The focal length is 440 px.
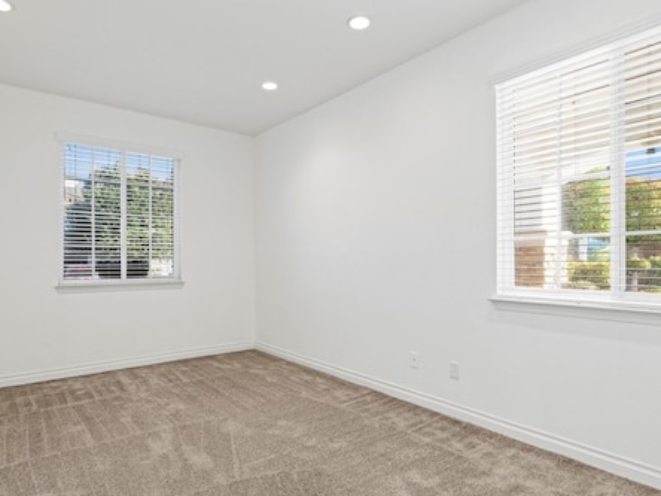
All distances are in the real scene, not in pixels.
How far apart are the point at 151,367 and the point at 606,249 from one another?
4372 millimetres

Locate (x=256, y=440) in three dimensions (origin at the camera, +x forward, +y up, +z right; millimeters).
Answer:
(2814, -1263, -481)

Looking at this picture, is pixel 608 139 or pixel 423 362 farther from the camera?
pixel 423 362

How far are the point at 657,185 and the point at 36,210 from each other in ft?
16.2

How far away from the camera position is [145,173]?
497cm

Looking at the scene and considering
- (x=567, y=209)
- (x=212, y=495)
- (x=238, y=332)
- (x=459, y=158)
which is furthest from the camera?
(x=238, y=332)

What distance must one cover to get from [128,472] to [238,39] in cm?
294

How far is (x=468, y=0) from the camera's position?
2793mm

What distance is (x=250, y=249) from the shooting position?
5720 mm

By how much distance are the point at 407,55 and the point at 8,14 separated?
2.77 m

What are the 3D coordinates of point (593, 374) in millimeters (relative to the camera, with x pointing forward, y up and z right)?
(2436, -718, 1482)

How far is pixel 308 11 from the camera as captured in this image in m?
2.90

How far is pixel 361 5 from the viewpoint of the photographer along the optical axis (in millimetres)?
2842

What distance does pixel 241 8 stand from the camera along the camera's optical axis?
9.41ft

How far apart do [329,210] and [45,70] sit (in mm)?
2749

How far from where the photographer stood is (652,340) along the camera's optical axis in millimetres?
2220

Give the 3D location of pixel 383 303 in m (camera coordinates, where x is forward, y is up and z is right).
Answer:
(3.80, -0.49, 0.46)

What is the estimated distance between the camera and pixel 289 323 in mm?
5059

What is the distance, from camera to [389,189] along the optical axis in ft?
12.3

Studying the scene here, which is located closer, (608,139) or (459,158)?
(608,139)

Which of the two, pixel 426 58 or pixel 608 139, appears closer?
pixel 608 139

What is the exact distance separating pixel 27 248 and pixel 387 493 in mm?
3961

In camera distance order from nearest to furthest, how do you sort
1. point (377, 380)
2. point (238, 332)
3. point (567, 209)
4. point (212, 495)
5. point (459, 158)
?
point (212, 495) → point (567, 209) → point (459, 158) → point (377, 380) → point (238, 332)
